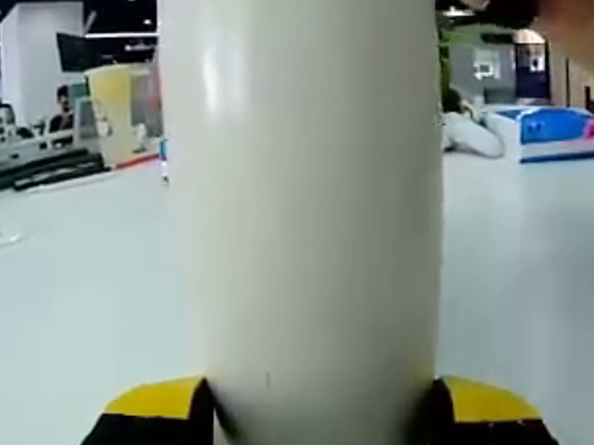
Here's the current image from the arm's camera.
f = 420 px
If I'm looking through this camera, how far away is the point at x=163, y=255? Answer in a sentence. -> Looking through the camera, the point at x=163, y=255 is about 277 mm away.
Quick one: depth of the blue box seen at x=555, y=124? Answer in a sentence. -> The blue box seen at x=555, y=124 has a depth from the camera of 434 mm.
What's the 3D distance the point at x=267, y=104 to the point at x=363, y=214? Answer in a sentence. -> The actual distance between the point at x=267, y=104 and the point at x=363, y=214 is close to 25 mm.
Going by depth from the camera, is the point at x=204, y=400 the nearer one relative to the point at x=349, y=177? Yes or no? -> No.
